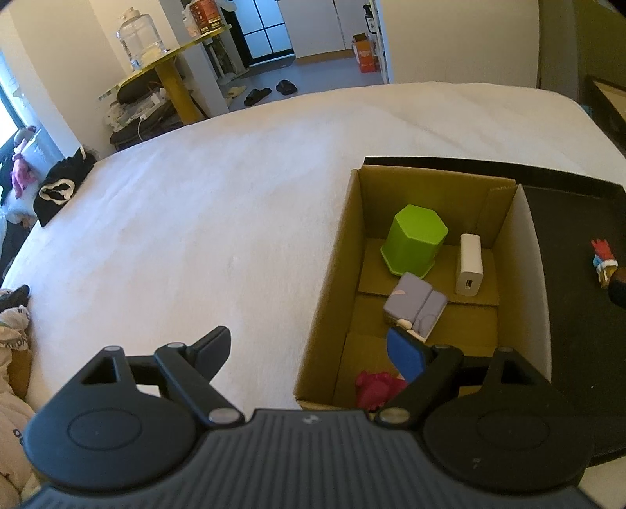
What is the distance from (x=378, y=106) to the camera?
1.708 ft

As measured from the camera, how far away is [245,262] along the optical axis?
349mm

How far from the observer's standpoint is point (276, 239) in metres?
0.360

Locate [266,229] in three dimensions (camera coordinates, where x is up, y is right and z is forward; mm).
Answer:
(41, -55, 375)

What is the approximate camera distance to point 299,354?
0.264m

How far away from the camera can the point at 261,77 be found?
2.289 m

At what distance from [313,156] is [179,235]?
0.249 meters

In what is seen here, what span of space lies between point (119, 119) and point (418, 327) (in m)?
1.694

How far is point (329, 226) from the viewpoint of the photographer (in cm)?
35.1

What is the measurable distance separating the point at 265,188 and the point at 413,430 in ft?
1.359

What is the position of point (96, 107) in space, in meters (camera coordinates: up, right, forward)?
(0.850, -1.178, 1.113)

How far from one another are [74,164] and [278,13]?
8.417ft

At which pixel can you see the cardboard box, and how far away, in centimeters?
(337, 274), 20.0 centimeters

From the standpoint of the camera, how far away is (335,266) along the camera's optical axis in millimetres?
194

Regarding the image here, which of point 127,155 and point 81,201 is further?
point 127,155

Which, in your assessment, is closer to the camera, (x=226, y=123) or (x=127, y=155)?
(x=226, y=123)

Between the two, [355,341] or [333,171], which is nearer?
[355,341]

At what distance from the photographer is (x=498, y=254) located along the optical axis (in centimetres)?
24.0
